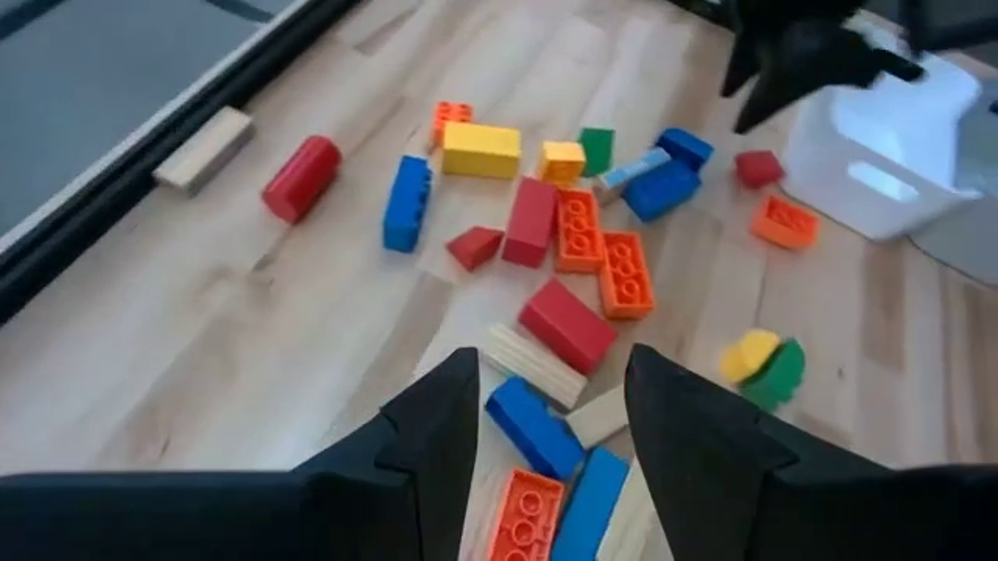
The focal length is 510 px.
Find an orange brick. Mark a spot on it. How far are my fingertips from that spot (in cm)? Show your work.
Where the fingertips would meet: at (550, 373), depth ≈ 11.0 cm
Orange brick: at (523, 515), depth ≈ 29.0 cm
Ahead = object depth - fingertip depth = 29.0 - 11.0 = 18.0 cm
Right of the fingertips ≈ 0.1 cm
Down from the fingertips ≈ 11.3 cm
Distance = √(ahead² + right² + down²) = √(18.0² + 0.1² + 11.3²) = 21.3 cm
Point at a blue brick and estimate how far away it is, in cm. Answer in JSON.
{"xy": [530, 429], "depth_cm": 30.0}
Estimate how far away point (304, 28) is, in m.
0.441
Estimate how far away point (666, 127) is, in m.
0.497
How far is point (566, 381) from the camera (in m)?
0.335
